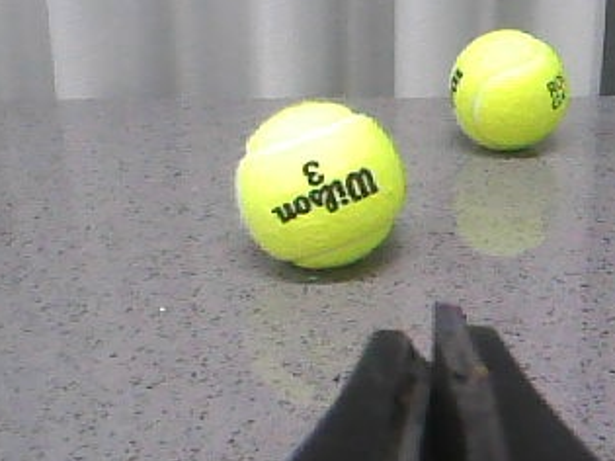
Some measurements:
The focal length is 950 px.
- Depth reading at the point at column 114, row 338?
- 0.355 m
- Please tell me the depth of the point at column 116, row 73 as seen from the camera.
- 0.677 m
- Figure out whether the point at column 512, row 446 or the point at column 342, row 266 is nearer the camera.
- The point at column 512, row 446
- How much greater is the camera distance to the point at column 65, row 335 than to the point at column 592, row 379?
- 0.050 m
- What depth does the camera see the point at column 448, row 434 at?
- 0.107 m
- What's the distance between the point at column 592, row 379 and the point at column 116, row 73?
- 0.458 m
